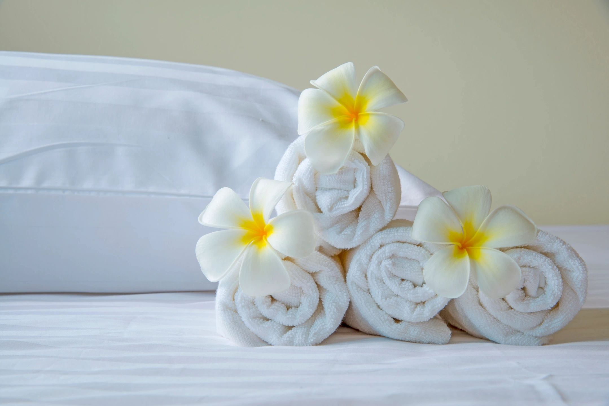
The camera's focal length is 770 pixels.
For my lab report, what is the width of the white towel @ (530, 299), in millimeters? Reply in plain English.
It measures about 89 millimeters.
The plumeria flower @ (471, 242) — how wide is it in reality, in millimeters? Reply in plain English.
77 millimeters or so.
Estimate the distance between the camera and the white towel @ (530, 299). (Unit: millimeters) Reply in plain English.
Around 509 millimeters.
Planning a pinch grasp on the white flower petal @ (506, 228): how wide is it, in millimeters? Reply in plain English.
The white flower petal @ (506, 228): about 25 millimeters.
